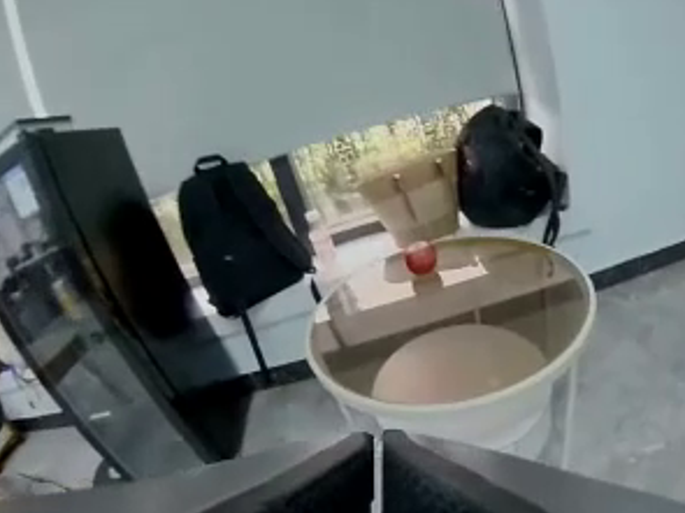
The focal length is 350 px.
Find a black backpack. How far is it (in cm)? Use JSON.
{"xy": [247, 254], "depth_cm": 108.8}
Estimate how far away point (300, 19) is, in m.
1.008
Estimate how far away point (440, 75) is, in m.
1.121
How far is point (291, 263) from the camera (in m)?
1.140
